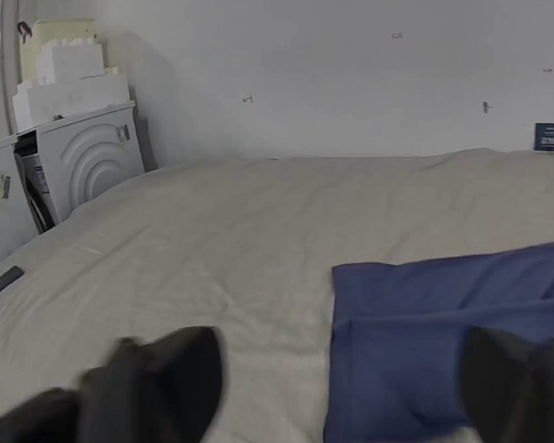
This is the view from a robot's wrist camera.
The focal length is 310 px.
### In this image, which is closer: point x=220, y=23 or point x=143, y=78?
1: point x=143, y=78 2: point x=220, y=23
2: point x=220, y=23

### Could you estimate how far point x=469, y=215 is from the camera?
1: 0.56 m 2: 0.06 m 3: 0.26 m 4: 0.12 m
1: 0.56 m

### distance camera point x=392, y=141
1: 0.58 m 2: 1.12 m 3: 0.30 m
2: 1.12 m

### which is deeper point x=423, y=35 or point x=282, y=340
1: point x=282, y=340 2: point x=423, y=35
2: point x=423, y=35

